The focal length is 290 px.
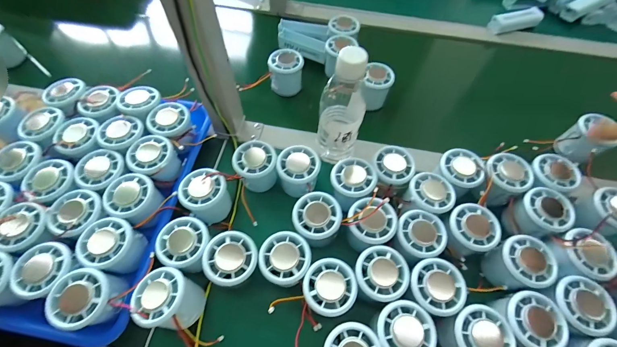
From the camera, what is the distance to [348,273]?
31.3cm

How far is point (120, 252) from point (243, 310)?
15.7 centimetres

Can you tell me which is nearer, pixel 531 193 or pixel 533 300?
pixel 533 300

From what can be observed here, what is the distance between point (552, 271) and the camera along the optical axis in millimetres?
315

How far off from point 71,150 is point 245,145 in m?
0.223

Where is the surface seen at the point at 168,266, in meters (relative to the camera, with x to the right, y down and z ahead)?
(-0.152, 0.101, 0.311)

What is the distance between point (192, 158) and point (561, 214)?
47.7cm

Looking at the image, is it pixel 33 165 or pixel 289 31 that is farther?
pixel 289 31

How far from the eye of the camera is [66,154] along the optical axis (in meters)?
0.373

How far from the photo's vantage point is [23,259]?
0.305m

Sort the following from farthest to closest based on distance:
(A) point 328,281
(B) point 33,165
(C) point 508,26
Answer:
(C) point 508,26 > (B) point 33,165 > (A) point 328,281

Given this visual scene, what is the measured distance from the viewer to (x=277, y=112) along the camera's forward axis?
1.786 ft

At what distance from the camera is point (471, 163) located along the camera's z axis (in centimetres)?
37.9

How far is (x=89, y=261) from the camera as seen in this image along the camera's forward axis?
0.312m

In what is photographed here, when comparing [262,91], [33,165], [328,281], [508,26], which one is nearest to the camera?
[328,281]

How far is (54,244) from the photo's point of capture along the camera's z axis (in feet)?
1.030

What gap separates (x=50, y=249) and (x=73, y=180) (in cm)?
8.4

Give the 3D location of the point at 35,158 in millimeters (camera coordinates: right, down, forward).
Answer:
(-349, -19, 367)

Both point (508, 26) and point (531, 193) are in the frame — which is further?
point (508, 26)

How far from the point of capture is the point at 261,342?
35.3 cm

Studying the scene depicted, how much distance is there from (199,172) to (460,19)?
756 millimetres

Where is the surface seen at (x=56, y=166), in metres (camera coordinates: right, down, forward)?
(-0.317, -0.009, 0.361)

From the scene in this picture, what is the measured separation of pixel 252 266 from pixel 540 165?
0.393 m
